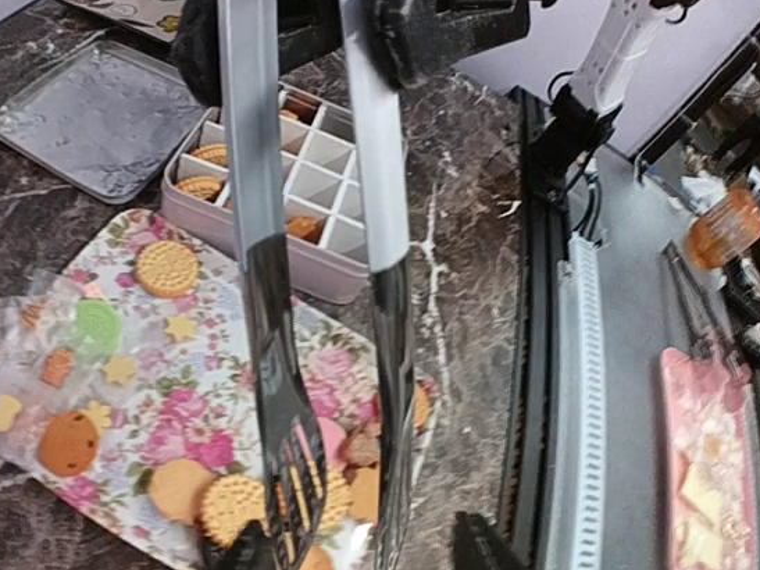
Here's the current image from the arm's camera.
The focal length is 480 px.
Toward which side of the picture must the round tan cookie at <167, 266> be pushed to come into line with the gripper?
Right.
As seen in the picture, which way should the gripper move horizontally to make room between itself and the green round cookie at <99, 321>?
Right.
